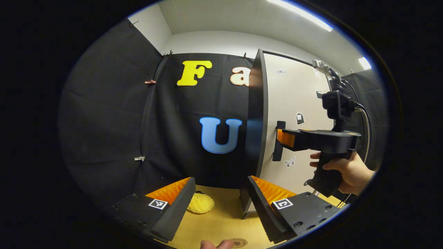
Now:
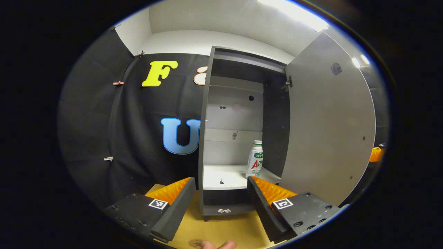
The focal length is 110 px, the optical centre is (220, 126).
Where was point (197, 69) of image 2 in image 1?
[232, 69]
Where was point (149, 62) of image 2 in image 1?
[181, 61]
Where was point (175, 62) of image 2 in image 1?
[209, 62]
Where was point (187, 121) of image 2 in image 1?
[227, 121]
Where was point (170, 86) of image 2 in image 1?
[207, 86]
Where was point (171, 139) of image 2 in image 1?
[210, 138]
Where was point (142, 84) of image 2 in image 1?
[177, 83]
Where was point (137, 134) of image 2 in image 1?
[173, 133]
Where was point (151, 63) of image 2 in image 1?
[184, 63]
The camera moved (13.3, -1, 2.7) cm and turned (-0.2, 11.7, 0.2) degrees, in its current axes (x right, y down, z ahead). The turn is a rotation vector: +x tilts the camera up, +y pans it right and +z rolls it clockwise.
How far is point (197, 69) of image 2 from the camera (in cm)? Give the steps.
In image 1: (232, 69)
Lens distortion: too large to triangulate
Depth by eye ≈ 87.2 cm
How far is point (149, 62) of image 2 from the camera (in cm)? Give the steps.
In image 1: (181, 61)
Lens distortion: too large to triangulate
Depth by eye ≈ 70.5 cm
